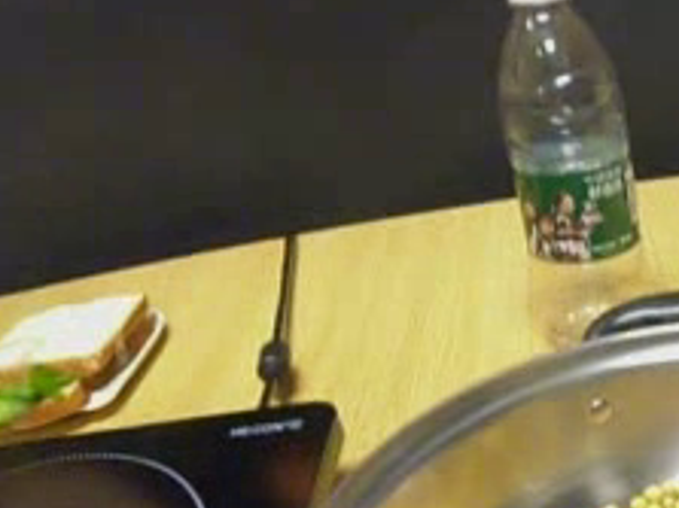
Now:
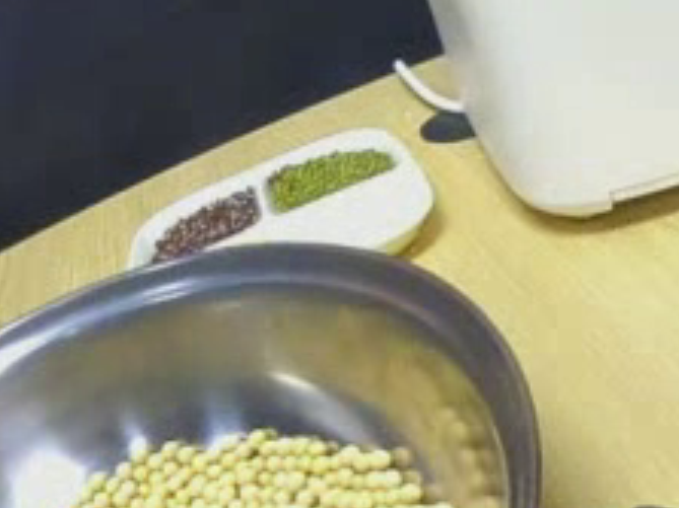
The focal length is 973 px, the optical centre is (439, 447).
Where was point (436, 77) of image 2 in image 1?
out of view
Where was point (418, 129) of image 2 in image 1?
out of view
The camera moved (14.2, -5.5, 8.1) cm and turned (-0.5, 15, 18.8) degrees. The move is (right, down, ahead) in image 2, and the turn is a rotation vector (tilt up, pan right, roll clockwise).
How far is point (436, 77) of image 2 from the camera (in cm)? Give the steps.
In image 1: out of view, so can't triangulate
Depth ~ 60.0 cm
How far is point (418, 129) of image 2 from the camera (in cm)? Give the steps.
In image 1: out of view, so can't triangulate
Depth ~ 53.7 cm
